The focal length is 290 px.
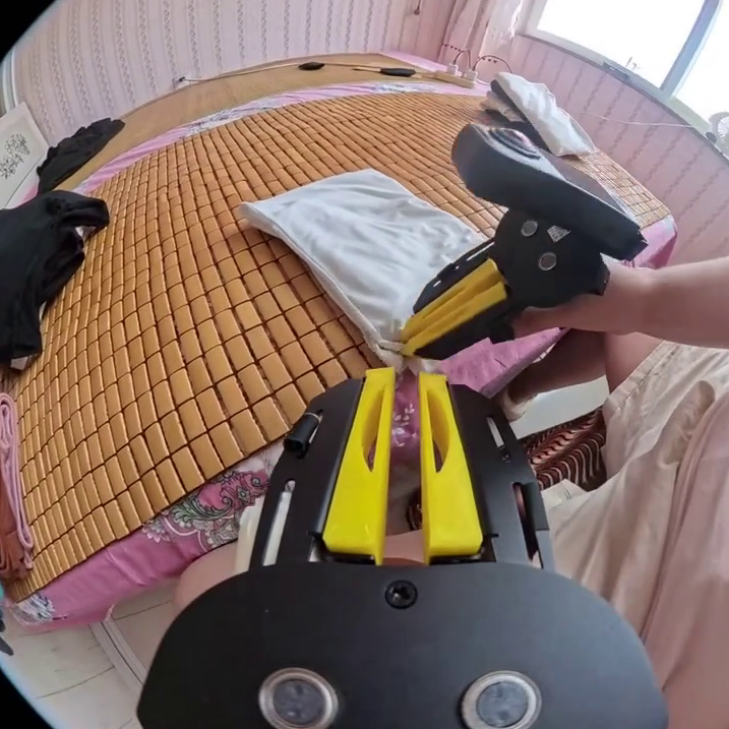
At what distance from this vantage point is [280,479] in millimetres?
77

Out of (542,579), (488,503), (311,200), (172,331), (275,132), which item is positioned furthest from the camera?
(275,132)

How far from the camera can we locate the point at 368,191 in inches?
16.00

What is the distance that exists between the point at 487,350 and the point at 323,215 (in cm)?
29.0

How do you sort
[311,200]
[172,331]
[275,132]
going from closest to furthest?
[172,331], [311,200], [275,132]

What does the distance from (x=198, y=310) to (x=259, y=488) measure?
0.210 meters

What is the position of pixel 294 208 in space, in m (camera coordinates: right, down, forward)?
(-0.109, -0.225, 0.383)

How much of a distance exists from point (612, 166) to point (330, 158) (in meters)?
1.032

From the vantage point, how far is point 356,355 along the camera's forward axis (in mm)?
286

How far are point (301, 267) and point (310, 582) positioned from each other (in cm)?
33.8

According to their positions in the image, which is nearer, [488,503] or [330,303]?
[488,503]

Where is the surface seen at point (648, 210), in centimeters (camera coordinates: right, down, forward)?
(84.7, -49.5, 51.2)

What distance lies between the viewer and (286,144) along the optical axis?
487 mm

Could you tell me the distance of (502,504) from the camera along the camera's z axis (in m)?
0.063

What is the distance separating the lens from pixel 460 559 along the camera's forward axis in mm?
56

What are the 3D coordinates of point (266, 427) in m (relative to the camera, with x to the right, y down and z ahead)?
(-0.091, 0.057, 0.254)

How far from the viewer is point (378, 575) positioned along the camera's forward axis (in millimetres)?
48

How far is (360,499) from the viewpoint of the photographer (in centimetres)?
7.0

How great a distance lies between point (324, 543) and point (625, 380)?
0.374 m

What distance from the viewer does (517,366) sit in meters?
0.321

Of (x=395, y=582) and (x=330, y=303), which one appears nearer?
(x=395, y=582)

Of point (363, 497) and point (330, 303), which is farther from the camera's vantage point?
point (330, 303)

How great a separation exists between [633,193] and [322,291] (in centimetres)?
104.6
